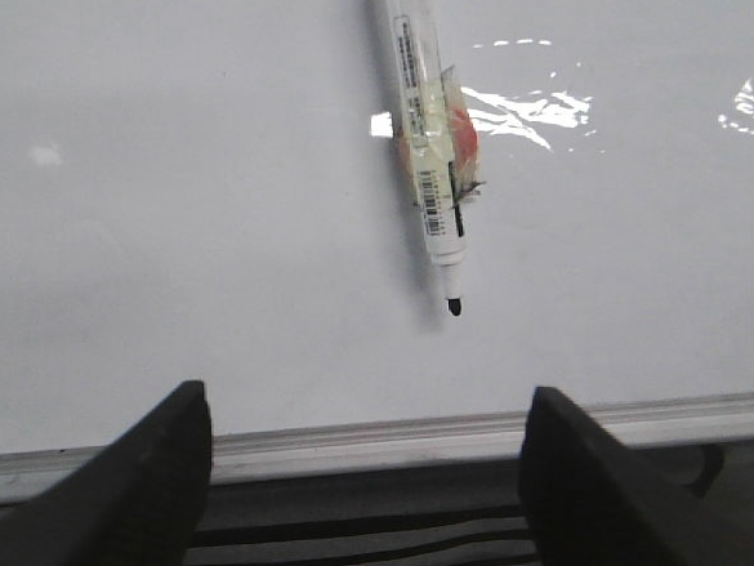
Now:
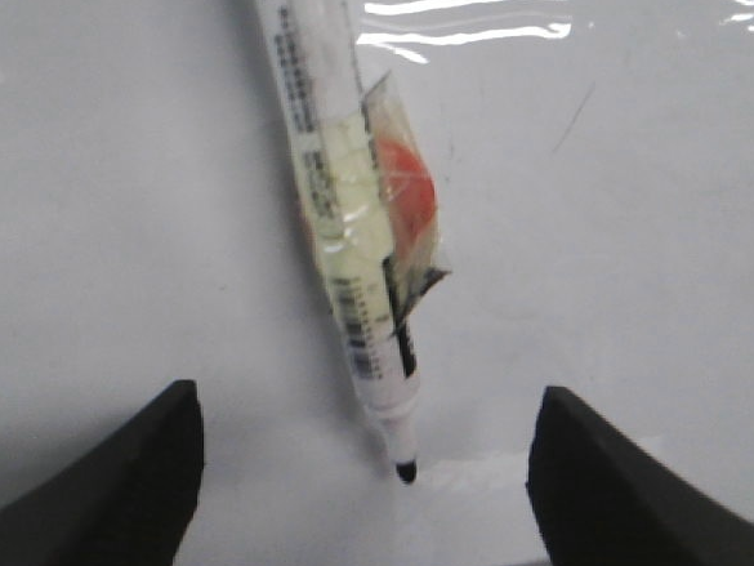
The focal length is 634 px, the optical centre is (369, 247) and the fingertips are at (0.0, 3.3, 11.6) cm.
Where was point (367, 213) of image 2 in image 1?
[441, 133]
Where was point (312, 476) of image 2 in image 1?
[394, 320]
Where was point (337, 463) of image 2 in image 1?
[409, 315]
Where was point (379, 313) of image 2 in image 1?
[445, 193]
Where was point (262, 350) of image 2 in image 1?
[367, 235]
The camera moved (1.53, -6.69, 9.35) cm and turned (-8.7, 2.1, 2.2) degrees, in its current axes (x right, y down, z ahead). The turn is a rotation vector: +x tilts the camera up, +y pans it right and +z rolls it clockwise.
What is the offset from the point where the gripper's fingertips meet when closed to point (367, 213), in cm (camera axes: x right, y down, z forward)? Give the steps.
Same point in image 1: (441, 133)
Lens distortion: small
With the camera's turn undone = (441, 133) rotated by (8.7, -2.1, -2.2) degrees = (413, 28)
Shift in y = 28 - 213 = -185 px
Pixels from centre = 28 - 247 = -219 px
Depth = (focal length * move down - pixels from centre * move ahead) / shift = (634 * (-6.69) - (-219) * 9.35) / (-185) = (-4241.46 - (-2047.65)) / (-185) = -2193.81 / (-185) = 11.9 cm
Right of the camera = (x - centre x) * depth / focal length = (367 - 369) * 11.9 / 634 = 0.0 cm
Down from the camera = (y - centre y) * depth / focal length = (213 - 247) * 11.9 / 634 = -0.6 cm
Offset = (right, down, depth) - fingertips = (0.0, -0.6, 11.9) - (0.0, 3.3, 11.6) = (0.0, -3.9, 0.3) cm
Would closing now pinch that exact spot? no
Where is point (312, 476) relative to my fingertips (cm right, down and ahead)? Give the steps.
Same point in image 1: (394, 320)
Lens distortion: small
With the camera's turn undone = (394, 320) rotated by (8.7, -2.1, -2.2) degrees = (372, 223)
Shift in y = 223 - 476 = -253 px
Pixels from centre = 223 - 247 = -24 px
Depth = (focal length * move down - pixels from centre * move ahead) / shift = (634 * (-6.69) - (-24) * 9.35) / (-253) = (-4241.46 - (-224.4)) / (-253) = -4017.06 / (-253) = 15.9 cm
Right of the camera = (x - centre x) * depth / focal length = (312 - 369) * 15.9 / 634 = -1.4 cm
Down from the camera = (y - centre y) * depth / focal length = (476 - 247) * 15.9 / 634 = 5.7 cm
Offset = (right, down, depth) - fingertips = (-1.4, 5.7, 15.9) - (0.0, 3.3, 11.6) = (-1.4, 2.4, 4.3) cm
Would closing now pinch that exact spot? no
